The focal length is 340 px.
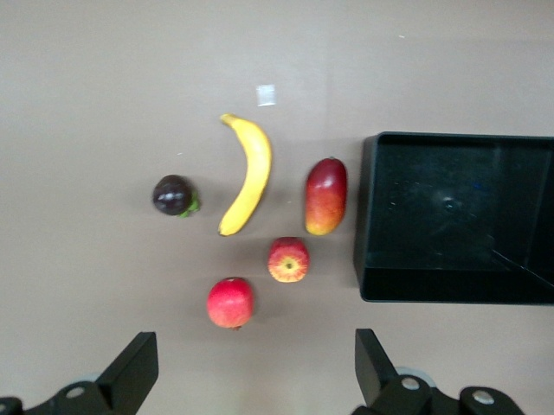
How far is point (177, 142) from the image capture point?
20.74 inches

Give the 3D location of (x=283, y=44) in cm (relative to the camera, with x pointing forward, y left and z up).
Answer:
(49.1, -0.6, 24.6)

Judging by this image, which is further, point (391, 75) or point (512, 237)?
point (512, 237)

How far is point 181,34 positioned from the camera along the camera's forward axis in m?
0.488

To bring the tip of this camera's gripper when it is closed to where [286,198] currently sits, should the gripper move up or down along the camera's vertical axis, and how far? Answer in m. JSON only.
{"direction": "up", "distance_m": 0.083}

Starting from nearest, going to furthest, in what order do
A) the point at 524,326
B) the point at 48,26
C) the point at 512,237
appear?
the point at 48,26, the point at 512,237, the point at 524,326

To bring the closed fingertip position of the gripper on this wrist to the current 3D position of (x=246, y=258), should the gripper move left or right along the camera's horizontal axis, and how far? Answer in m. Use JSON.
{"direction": "left", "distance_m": 0.047}

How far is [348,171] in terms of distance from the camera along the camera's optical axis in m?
0.538

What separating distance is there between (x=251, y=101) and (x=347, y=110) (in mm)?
148

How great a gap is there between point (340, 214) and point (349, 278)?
13.9 centimetres

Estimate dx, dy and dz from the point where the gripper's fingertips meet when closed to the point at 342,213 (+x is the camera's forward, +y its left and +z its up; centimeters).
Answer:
(34.7, -10.6, 5.9)

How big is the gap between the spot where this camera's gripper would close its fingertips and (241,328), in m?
0.474

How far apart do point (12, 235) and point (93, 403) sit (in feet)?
2.019

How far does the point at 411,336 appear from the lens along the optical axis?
0.613 meters

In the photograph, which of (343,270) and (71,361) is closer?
(343,270)

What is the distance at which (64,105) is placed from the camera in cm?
51.3

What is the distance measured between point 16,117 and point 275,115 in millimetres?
404

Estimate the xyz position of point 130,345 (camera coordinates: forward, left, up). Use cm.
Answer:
(13.5, 6.1, -5.5)

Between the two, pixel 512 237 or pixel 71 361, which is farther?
pixel 71 361

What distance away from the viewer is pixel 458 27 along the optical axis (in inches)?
19.07

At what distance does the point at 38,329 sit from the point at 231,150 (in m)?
0.490

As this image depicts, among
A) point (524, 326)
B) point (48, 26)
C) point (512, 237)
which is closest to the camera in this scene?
point (48, 26)

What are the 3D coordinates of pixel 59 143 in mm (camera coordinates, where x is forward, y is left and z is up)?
(527, 349, 108)

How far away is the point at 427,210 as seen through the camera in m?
0.554

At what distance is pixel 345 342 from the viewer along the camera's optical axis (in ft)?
2.021

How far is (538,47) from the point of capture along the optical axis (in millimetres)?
491

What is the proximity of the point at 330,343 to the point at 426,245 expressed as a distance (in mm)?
248
